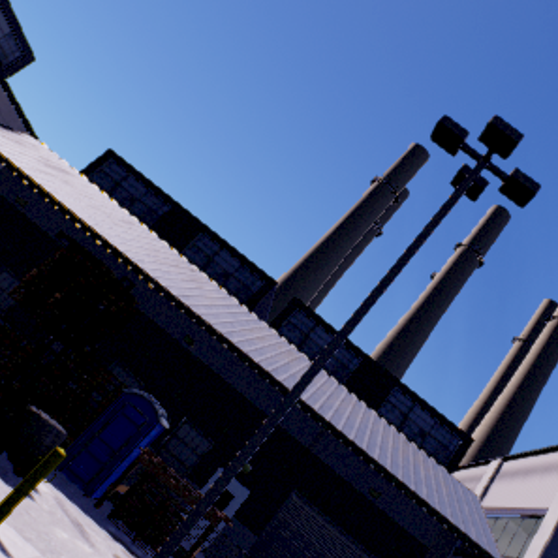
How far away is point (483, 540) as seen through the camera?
1847 centimetres

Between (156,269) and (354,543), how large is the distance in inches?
501

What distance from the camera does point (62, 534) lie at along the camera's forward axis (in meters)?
12.5

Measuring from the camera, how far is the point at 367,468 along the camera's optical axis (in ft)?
79.3

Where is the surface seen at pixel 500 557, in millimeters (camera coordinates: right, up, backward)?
(6984, -8640, -18346)

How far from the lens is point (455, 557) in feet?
75.4

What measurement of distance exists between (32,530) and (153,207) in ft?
70.3

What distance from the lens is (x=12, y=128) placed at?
2664 centimetres

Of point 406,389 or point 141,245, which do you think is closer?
point 141,245

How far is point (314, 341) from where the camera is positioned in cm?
2911

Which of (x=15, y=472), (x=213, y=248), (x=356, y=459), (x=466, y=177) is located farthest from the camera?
(x=213, y=248)

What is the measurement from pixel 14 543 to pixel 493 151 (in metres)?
9.84

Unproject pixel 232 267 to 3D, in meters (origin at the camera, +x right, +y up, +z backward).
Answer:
(-2.00, 0.63, -30.22)

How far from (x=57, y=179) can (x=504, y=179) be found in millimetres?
17531

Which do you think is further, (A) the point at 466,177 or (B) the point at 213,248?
(B) the point at 213,248

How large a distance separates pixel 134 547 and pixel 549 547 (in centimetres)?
1115

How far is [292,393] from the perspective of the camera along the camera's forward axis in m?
9.76

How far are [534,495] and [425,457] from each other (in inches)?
192

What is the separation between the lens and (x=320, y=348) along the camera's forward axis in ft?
95.2

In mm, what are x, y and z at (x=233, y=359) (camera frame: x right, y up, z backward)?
(-1574, -3206, -25485)

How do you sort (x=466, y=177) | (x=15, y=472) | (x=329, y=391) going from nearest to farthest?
(x=466, y=177) < (x=15, y=472) < (x=329, y=391)

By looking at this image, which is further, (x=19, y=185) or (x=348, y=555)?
(x=19, y=185)

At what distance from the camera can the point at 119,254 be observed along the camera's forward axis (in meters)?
20.3
